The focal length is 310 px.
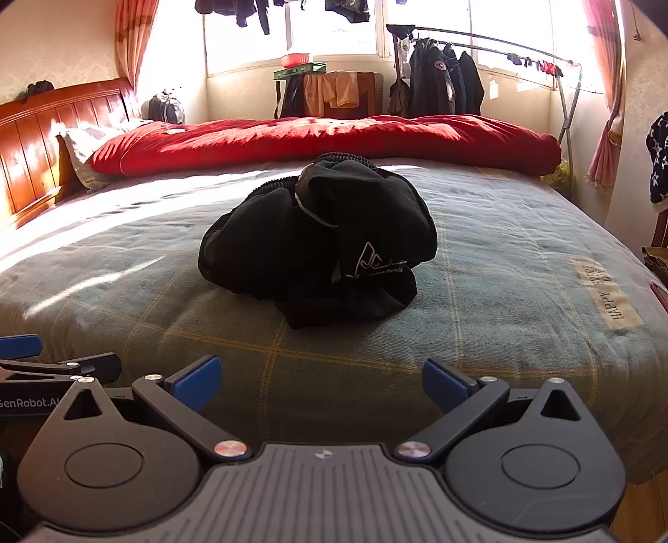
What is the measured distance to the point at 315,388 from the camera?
0.818 ft

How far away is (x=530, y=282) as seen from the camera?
1.054 ft

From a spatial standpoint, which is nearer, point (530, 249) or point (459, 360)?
point (459, 360)

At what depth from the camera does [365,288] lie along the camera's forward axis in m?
0.284

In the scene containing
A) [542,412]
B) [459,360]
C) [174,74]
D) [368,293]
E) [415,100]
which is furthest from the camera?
[174,74]

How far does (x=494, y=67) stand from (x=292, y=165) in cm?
238.2

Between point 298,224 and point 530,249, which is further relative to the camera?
point 530,249

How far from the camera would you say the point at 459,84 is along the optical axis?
5.349 feet

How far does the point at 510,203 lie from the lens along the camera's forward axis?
1.832 ft

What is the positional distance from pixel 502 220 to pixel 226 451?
559mm

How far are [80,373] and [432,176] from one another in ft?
2.516

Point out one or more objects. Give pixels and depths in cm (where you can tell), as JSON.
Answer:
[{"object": "wooden headboard", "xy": [51, 139]}, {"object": "red quilt", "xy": [326, 138], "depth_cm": 85.9}, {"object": "white printed logo", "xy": [376, 261], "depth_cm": 25.0}, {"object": "crumpled black garment", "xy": [322, 242], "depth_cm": 30.1}, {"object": "drying rack", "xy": [565, 128], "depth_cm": 164.6}, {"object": "grey-green checked bedspread", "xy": [501, 267], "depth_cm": 34.9}]

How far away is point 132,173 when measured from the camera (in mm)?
1014

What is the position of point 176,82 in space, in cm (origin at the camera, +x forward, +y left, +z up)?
(187.6, 117.7, 162.8)

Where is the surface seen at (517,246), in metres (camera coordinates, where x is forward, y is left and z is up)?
(0.399, -0.289, 0.061)

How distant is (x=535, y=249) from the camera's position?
0.393 m

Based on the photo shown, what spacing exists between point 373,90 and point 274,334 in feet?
6.653

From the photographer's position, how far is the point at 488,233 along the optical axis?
0.426 meters
